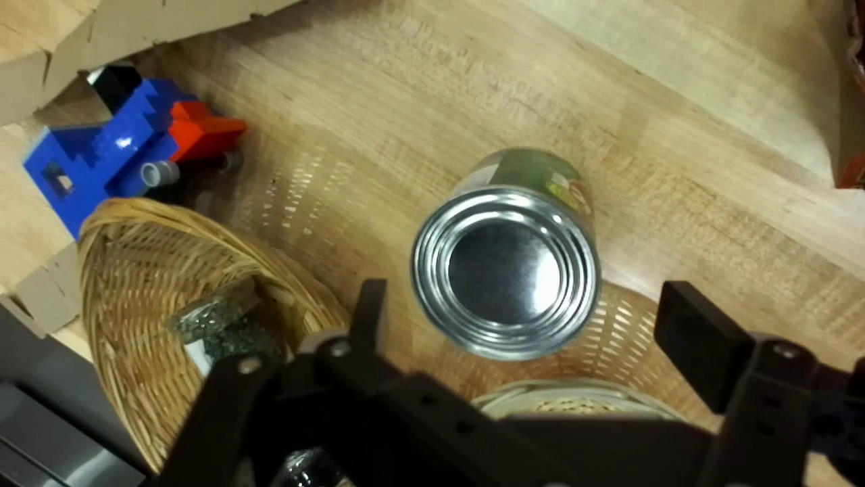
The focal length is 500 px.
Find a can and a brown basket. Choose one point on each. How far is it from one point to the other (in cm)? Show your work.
Can: pixel (505, 264), depth ≈ 16.5 cm
Brown basket: pixel (160, 254), depth ≈ 27.3 cm
Difference across the image ≈ 17.4 cm
Depth difference = 27.3 - 16.5 = 10.8 cm
Straight-line distance = √(difference across the image² + depth difference²) = √(17.4² + 10.8²) = 20.5 cm
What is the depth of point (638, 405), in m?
0.20
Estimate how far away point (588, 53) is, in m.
0.21
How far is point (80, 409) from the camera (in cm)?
214.9
